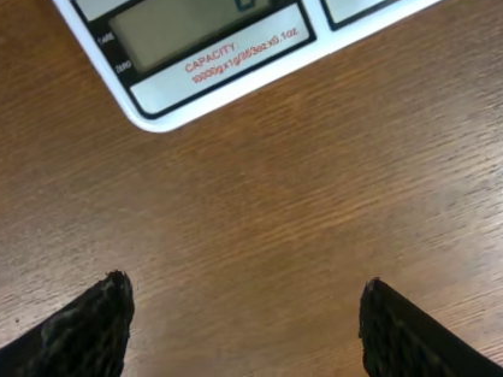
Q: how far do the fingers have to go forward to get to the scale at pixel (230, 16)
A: about 0.068 m
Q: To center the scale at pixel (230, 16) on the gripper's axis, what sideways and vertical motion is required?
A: left 0.007 m, up 0.058 m
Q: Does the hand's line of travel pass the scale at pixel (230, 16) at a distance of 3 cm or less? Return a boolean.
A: false
